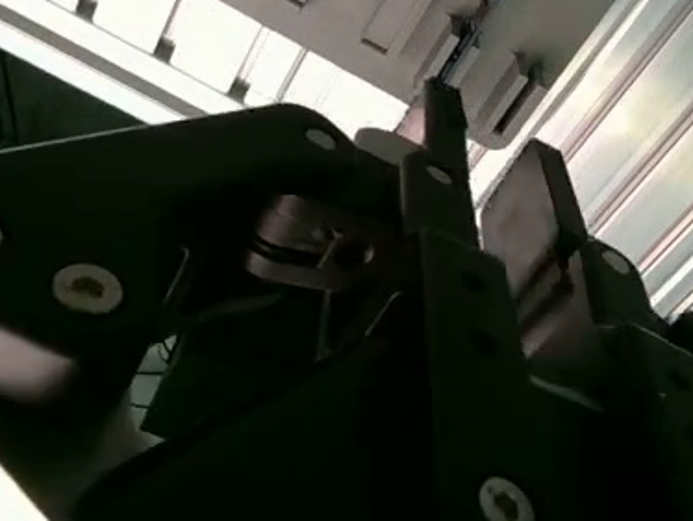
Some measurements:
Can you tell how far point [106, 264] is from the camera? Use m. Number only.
0.080
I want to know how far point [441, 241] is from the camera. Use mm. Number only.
99
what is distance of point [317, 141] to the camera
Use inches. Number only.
4.5
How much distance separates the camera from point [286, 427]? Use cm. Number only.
7.5
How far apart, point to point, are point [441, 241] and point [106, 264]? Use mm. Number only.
42
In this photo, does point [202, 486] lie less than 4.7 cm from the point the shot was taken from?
no
